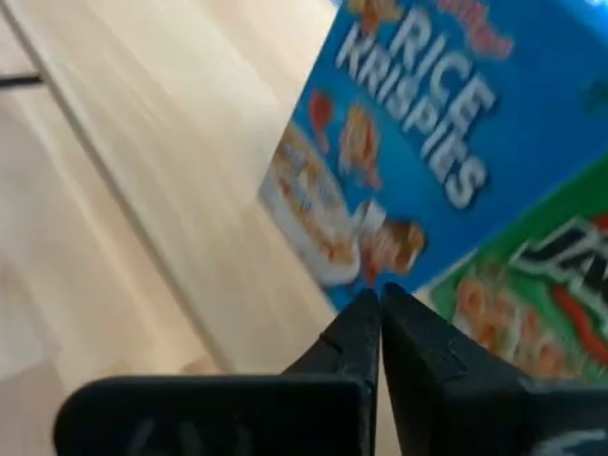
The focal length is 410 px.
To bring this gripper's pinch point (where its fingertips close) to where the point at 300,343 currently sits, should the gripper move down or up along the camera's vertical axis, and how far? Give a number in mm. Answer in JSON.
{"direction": "down", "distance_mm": 23}

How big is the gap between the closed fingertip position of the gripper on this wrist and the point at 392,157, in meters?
0.038

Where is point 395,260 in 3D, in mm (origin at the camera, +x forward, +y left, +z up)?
(124, -28, -10)

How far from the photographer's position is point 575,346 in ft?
0.404

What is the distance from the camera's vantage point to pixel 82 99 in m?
0.170

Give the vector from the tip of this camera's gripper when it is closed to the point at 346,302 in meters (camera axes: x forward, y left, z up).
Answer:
(0.044, 0.005, -0.009)

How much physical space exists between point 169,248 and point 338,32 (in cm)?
9.1

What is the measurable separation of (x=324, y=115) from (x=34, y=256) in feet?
0.776

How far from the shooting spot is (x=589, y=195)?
0.114m

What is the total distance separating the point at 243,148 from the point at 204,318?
8.1 centimetres

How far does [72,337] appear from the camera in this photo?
258 mm

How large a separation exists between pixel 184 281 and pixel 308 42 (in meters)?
0.179

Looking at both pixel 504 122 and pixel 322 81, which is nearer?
pixel 504 122

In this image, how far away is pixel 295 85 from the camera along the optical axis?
8.94 inches

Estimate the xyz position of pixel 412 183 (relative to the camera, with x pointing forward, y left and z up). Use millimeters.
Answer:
(108, -29, 12)

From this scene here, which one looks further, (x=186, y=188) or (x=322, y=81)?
(x=186, y=188)

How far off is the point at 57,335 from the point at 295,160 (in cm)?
19.8

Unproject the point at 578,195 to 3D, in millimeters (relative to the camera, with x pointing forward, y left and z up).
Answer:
(117, -84, 10)

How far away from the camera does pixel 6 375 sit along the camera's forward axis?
0.238 meters

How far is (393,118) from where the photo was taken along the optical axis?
106 mm

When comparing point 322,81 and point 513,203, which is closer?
point 513,203

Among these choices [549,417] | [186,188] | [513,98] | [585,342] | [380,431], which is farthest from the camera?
[186,188]

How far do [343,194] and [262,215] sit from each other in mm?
50

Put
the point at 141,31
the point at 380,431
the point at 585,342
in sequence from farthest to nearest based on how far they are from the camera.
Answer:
the point at 141,31 > the point at 380,431 > the point at 585,342

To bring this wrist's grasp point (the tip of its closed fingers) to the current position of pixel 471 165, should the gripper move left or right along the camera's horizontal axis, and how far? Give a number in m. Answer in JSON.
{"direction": "right", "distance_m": 0.018}

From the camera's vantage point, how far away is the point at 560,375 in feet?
0.424

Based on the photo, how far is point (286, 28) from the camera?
25.4 cm
